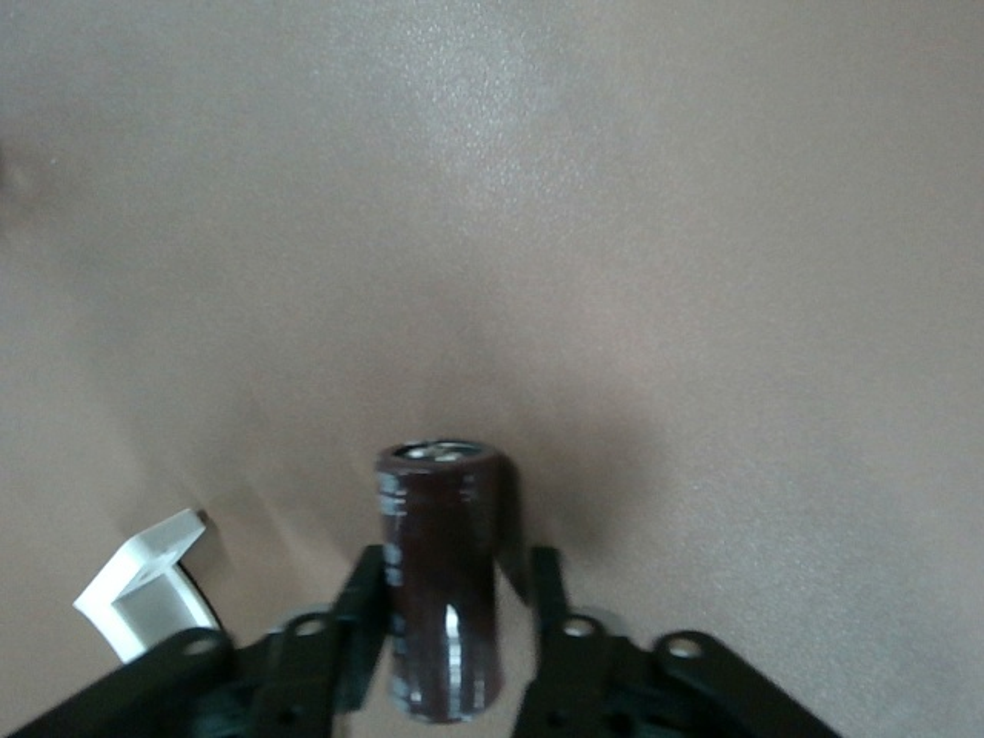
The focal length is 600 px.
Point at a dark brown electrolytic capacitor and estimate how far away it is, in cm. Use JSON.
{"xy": [438, 485], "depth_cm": 13.0}
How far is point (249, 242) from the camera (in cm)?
16.0
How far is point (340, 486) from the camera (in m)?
0.16
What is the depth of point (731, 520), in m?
0.15
